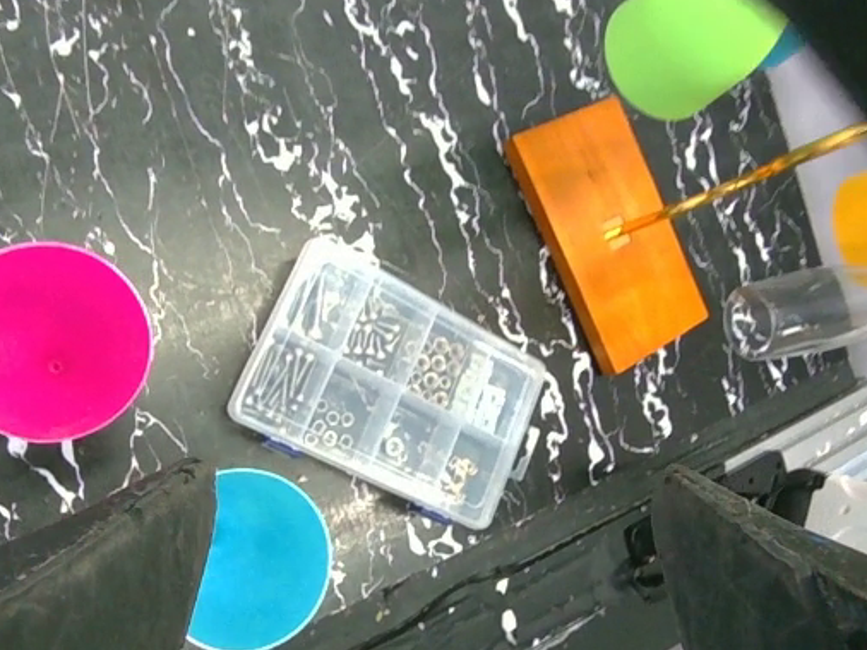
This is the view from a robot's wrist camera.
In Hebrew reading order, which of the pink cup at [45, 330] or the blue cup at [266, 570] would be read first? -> the blue cup
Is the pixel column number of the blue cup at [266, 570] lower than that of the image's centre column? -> yes
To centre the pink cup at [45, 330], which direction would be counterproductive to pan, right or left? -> right
